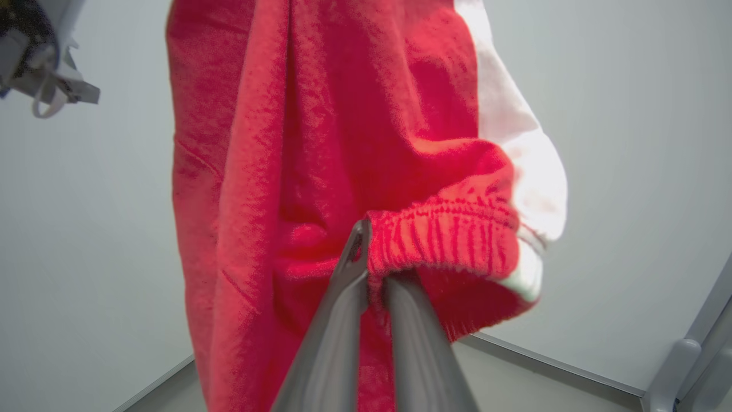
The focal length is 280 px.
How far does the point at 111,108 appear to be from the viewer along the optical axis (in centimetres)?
46.5

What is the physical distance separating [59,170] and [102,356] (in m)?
0.346

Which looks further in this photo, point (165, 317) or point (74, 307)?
point (165, 317)

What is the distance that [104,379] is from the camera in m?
0.508

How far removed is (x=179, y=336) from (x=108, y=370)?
0.139 metres

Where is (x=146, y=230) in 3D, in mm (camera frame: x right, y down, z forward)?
(-435, 13, 535)

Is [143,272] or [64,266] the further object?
[143,272]

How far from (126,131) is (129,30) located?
0.177 meters

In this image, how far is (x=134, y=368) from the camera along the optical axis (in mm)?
553

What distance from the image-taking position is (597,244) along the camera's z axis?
0.566 metres

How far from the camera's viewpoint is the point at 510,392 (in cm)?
69.1

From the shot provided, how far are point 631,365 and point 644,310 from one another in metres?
0.147

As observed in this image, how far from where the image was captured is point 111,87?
461 mm

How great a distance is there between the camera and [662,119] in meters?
0.456

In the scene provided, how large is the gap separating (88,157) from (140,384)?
18.56 inches

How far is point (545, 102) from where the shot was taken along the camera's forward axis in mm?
532

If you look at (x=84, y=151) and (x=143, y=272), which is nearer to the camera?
(x=84, y=151)

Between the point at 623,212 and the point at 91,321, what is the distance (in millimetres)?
1019

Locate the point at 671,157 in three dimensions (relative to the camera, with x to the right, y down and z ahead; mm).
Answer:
(533, -118, 465)

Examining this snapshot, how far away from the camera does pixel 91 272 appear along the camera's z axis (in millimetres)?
471

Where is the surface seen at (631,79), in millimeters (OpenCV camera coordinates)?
(453, -249, 458)
